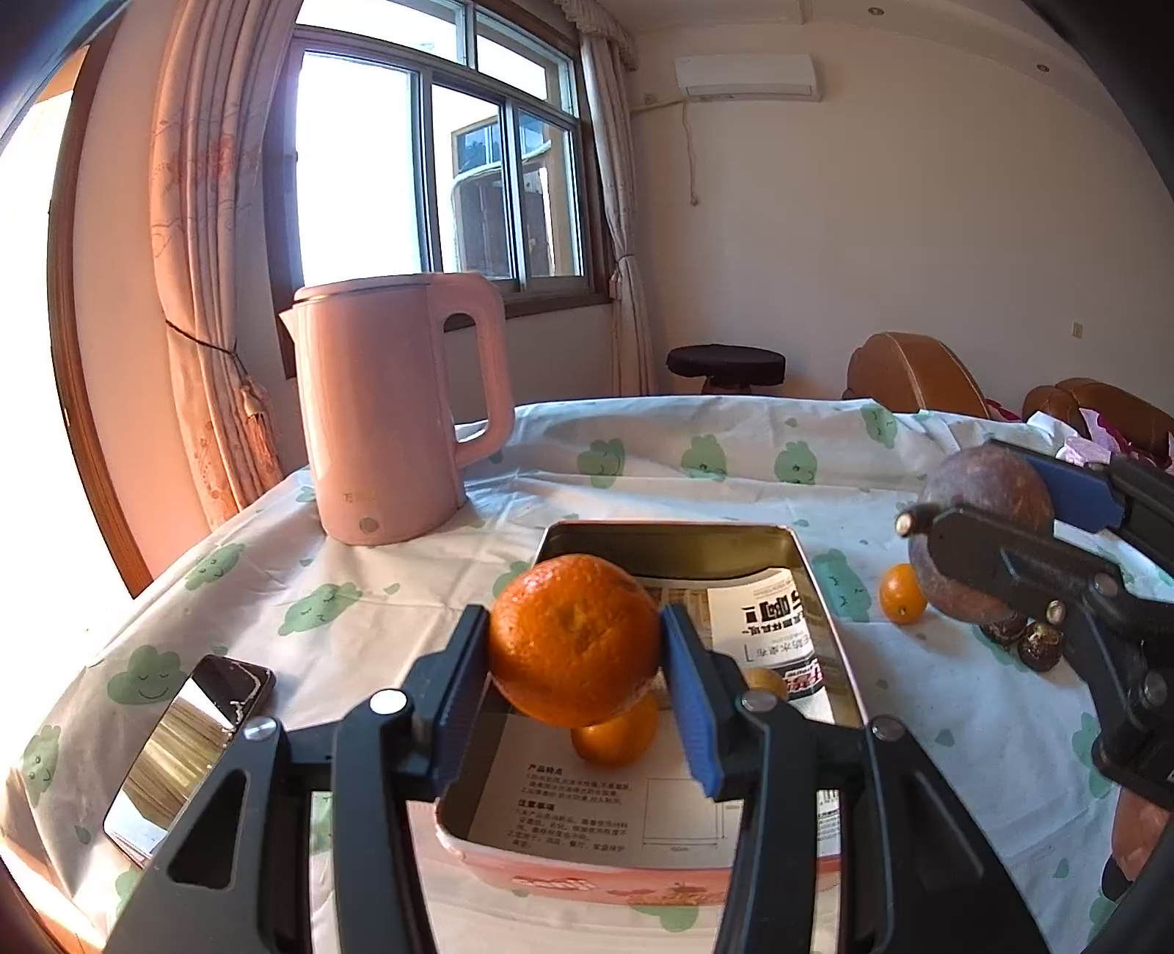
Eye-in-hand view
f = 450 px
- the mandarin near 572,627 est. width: 1.6 in
